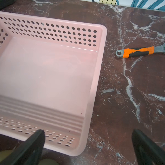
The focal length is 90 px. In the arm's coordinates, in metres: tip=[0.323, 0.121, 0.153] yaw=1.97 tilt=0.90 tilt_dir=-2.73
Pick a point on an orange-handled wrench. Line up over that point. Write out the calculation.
Orange-handled wrench: pixel (144, 51)
Spot straight below the gripper: (88, 131)
Offset right in the picture ≈ 0.165 m
Offset up in the picture ≈ 0.202 m
Picture right, in the arm's axes = (cos(yaw), sin(yaw)) = (cos(1.97), sin(1.97)) = (-0.389, 0.921)
Picture up, in the arm's axes = (-sin(yaw), cos(yaw)) = (-0.921, -0.389)
Move = offset right · picture right + offset up · picture up = 0.165 · (-0.389, 0.921) + 0.202 · (-0.921, -0.389) = (-0.250, 0.073) m
Target = tip + move = (0.323, 0.121) + (-0.250, 0.073) = (0.073, 0.194) m
Length of the move = √((-0.250)² + 0.073²) = 0.260 m
Lined up to begin with (within 0.02 m)? 0.260 ≥ 0.02, so no
